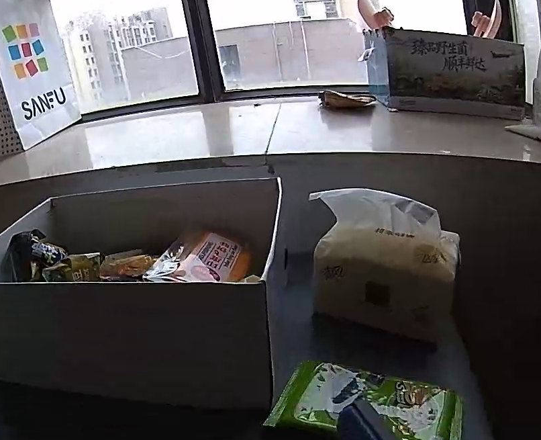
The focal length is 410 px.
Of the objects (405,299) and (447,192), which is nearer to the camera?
(405,299)

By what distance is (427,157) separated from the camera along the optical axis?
477 millimetres

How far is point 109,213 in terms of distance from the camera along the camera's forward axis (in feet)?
1.52

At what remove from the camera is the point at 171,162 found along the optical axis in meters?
0.51

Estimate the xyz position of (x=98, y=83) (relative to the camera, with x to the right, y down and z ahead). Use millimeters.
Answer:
(-457, -400, 1050)

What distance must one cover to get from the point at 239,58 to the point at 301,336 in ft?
2.67

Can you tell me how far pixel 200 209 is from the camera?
0.45 m

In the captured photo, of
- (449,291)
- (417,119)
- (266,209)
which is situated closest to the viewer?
(449,291)

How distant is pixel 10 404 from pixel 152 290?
7.90 inches

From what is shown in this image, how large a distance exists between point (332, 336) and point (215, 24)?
859mm

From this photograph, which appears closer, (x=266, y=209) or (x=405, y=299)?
(x=405, y=299)

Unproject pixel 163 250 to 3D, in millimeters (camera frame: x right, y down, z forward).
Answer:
(-125, 35, 472)

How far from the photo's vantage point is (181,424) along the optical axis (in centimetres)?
28.7

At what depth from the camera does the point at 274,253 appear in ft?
0.97

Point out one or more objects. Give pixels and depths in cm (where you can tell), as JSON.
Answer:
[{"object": "wide window sill", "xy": [237, 138]}, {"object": "green snack packet", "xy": [371, 406]}, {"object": "SANFU paper bag", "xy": [22, 57], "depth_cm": 80.1}, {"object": "printed box", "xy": [452, 74], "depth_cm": 70.5}, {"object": "white cardboard box", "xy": [129, 340], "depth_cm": 28.0}]

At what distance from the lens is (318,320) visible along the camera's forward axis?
404mm

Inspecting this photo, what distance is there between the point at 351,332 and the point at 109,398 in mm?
233

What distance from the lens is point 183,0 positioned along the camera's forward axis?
920mm
